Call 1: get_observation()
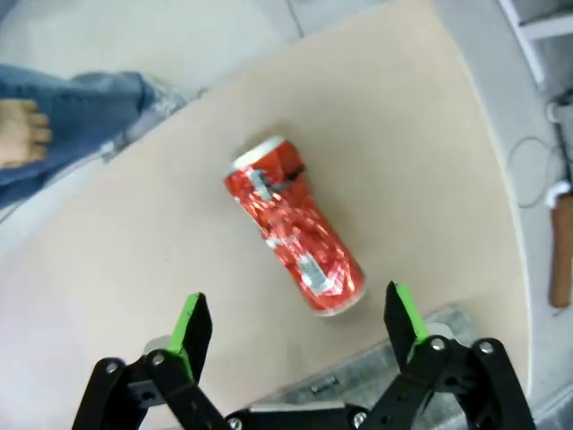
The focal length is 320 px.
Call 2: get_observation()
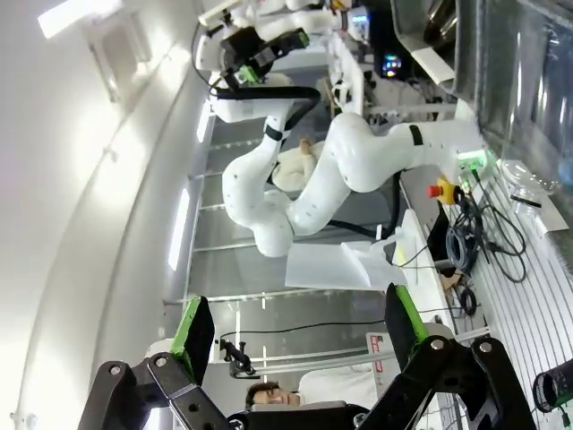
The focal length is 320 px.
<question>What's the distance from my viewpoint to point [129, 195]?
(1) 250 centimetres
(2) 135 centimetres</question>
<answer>(1)</answer>
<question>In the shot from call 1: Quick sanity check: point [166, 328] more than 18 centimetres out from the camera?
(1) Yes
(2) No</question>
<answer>(1)</answer>
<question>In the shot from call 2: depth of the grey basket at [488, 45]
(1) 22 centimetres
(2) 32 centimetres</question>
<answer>(2)</answer>
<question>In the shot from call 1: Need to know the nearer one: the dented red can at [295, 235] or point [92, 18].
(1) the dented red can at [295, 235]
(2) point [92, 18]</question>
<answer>(1)</answer>
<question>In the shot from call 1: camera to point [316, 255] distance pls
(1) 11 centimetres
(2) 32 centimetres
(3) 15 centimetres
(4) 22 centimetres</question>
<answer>(4)</answer>
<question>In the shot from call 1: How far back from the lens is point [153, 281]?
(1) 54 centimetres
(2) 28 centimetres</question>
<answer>(2)</answer>
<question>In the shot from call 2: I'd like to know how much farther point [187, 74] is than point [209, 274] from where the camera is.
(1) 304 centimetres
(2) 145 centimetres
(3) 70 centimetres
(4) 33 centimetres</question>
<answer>(3)</answer>
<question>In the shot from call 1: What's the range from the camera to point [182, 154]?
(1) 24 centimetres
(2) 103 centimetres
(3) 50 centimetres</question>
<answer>(1)</answer>
